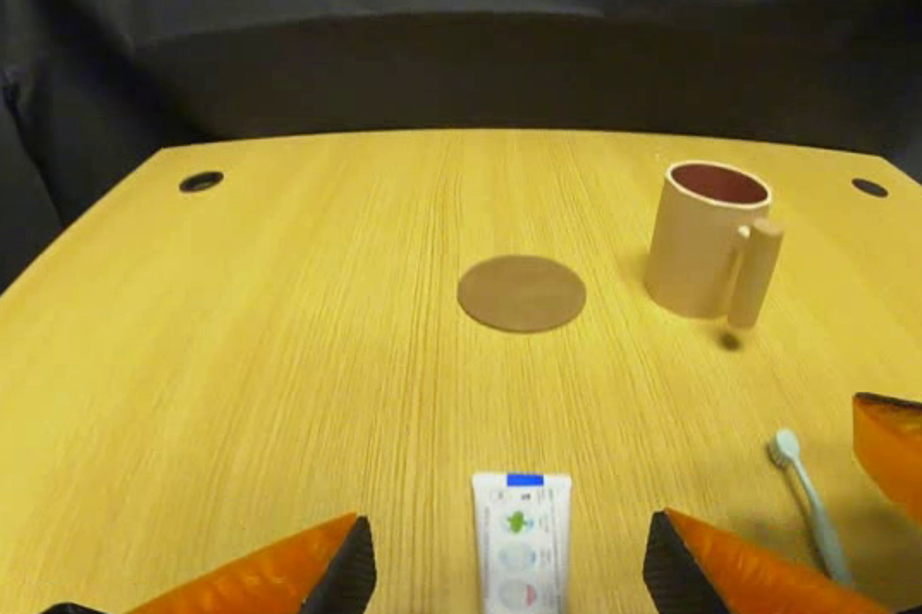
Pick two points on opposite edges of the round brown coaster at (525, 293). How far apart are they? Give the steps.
Physical size ≈ 8.5 cm
Edges: (458, 293), (585, 293)
Apparent size = 585 - 458 = 127 px
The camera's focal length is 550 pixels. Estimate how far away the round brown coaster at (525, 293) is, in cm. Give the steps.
Distance from the camera = focal length · physical size / apparent size = 550 · 8.5 / 127 = 36.8 cm
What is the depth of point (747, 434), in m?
0.275
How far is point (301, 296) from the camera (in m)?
0.359
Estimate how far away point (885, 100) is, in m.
0.581
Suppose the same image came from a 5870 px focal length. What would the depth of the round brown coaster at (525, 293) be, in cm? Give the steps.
Distance from the camera = focal length · physical size / apparent size = 5870 · 8.5 / 127 = 392.9 cm
